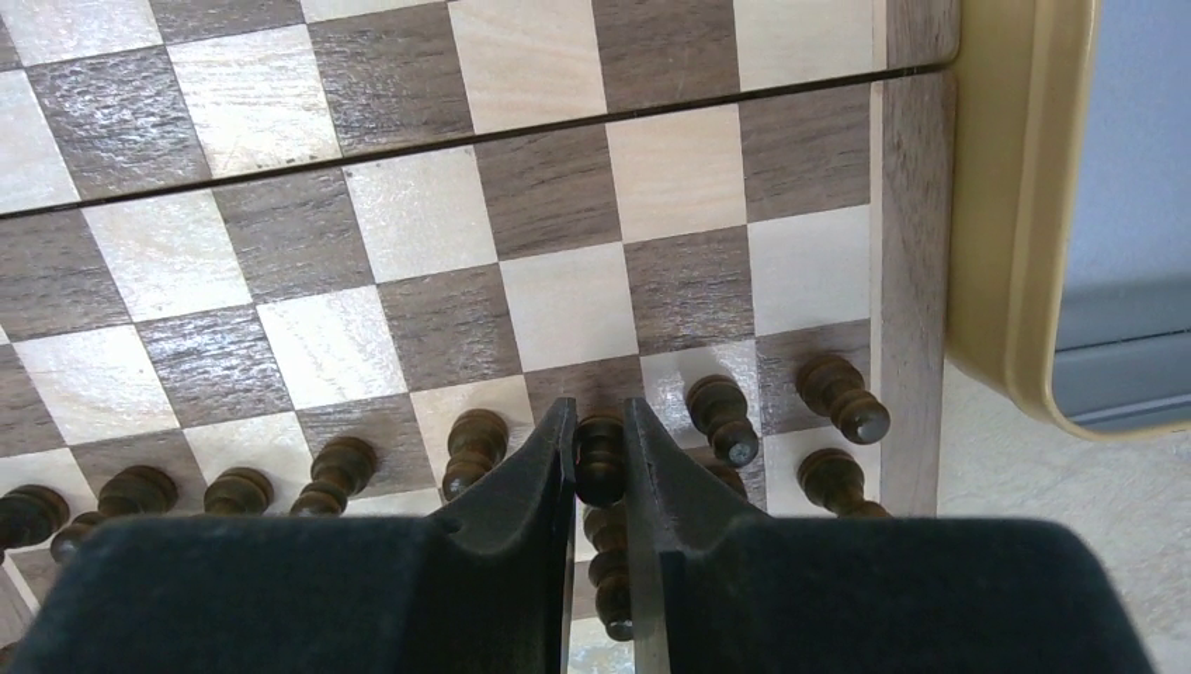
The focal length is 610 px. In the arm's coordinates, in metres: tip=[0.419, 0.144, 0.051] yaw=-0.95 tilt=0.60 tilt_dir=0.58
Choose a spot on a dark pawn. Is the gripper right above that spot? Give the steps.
Dark pawn: pixel (829, 382)
Where the gripper would land: (599, 389)
Offset right in the picture ≈ 0.059 m
Offset up in the picture ≈ 0.005 m
Picture right, in the arm's axes = (cos(yaw), sin(yaw)) = (cos(-0.95), sin(-0.95)) = (0.582, -0.813)
Picture up, in the arm's axes = (-sin(yaw), cos(yaw)) = (0.813, 0.582)
Move = offset right × picture right + offset up × picture up = 0.059 × (0.582, -0.813) + 0.005 × (0.813, 0.582) = (0.038, -0.045) m
Goal = tip + move = (0.419, 0.144) + (0.038, -0.045) = (0.457, 0.099) m
Length of the move = √(0.038² + (-0.045)²) = 0.059 m
Lined up (within 0.02 m)? 0.059 ≥ 0.02, so no
